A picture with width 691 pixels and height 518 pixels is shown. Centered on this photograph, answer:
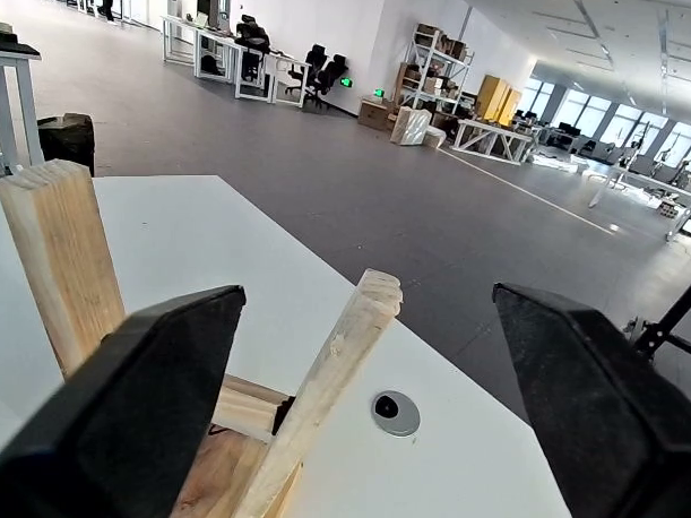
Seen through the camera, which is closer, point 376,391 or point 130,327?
point 130,327

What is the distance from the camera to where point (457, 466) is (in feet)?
1.025

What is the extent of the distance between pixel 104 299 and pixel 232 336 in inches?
4.61

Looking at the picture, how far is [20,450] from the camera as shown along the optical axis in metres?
0.042

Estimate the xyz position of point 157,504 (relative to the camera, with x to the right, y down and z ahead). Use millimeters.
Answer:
(-34, 44, 61)

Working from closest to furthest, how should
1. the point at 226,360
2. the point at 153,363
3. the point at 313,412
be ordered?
the point at 153,363
the point at 226,360
the point at 313,412

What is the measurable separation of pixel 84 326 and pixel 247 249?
37.8 cm

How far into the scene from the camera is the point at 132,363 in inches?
2.26

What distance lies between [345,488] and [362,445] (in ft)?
0.135

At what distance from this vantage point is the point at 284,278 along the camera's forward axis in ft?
1.642

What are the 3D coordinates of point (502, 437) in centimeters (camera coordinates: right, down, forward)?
(16.5, 18.7, 34.7)

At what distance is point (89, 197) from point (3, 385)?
0.861 feet

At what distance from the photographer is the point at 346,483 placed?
0.927ft

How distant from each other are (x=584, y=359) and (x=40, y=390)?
400 mm

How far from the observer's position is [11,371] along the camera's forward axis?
306mm

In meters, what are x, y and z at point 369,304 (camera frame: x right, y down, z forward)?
(0.008, 0.016, 0.116)

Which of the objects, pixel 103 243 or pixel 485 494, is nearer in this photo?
pixel 103 243

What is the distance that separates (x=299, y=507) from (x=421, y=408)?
0.157 m

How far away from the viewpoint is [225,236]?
0.559 meters

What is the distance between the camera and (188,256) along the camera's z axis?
498mm

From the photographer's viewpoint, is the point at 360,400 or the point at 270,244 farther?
the point at 270,244

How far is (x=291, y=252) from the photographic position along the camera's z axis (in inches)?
22.03

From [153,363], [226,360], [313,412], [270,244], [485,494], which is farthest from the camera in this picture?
[270,244]
